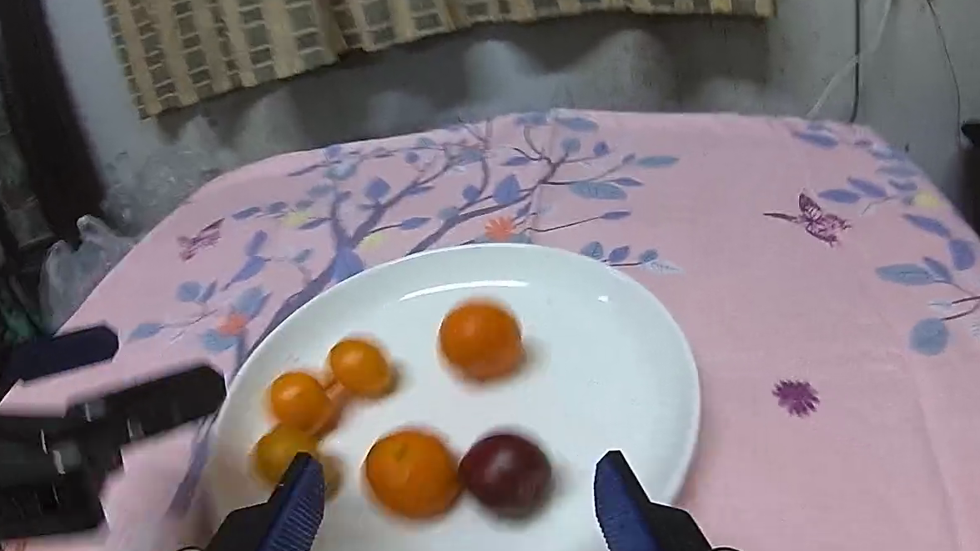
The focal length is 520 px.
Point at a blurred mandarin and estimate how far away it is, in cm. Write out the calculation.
Location: (412, 472)
Opposite edges: (403, 428), (419, 520)
Size in the image = sqrt((419 - 403)**2 + (520 - 428)**2) = 93 px
True size ~ 4.1 cm
Depth = focal length * true size / size in the image = 520 * 4.1 / 93 = 22.9 cm
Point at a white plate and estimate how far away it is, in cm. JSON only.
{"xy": [650, 363], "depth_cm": 25.1}
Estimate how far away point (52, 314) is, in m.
0.98
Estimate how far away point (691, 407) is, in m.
0.21
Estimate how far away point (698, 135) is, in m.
0.47
